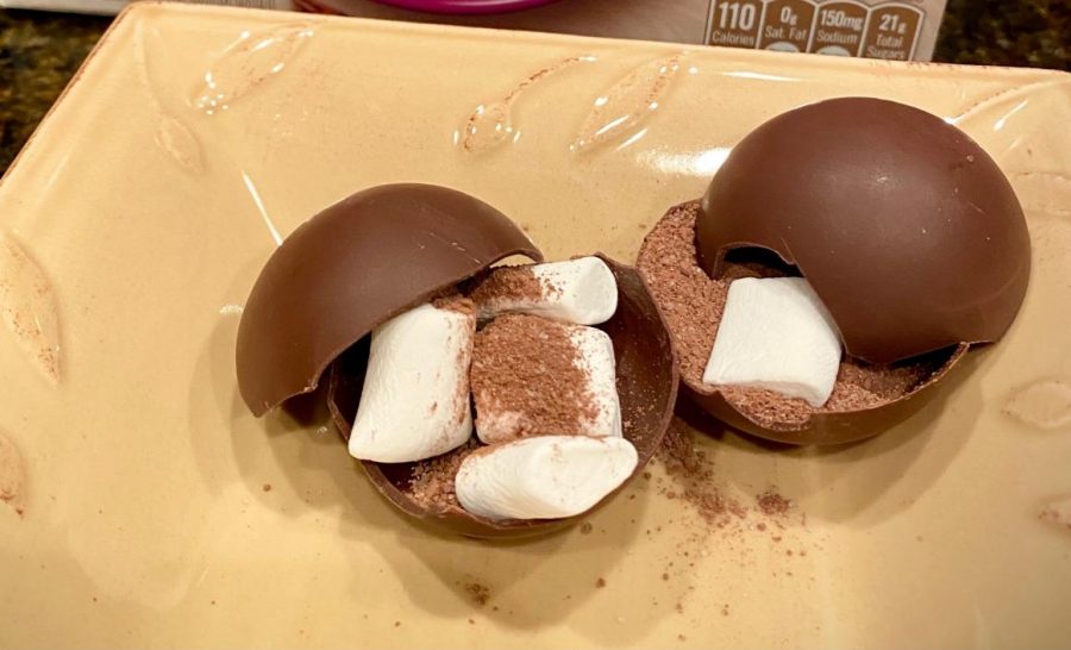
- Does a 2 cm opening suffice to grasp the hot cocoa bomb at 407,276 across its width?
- no
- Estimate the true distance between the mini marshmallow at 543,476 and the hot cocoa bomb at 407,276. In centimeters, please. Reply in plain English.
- Just about 3.9 cm.
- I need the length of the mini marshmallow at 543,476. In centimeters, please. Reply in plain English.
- Probably 2.8 cm.
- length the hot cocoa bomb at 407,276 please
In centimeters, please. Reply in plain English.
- I'd say 6.9 cm.
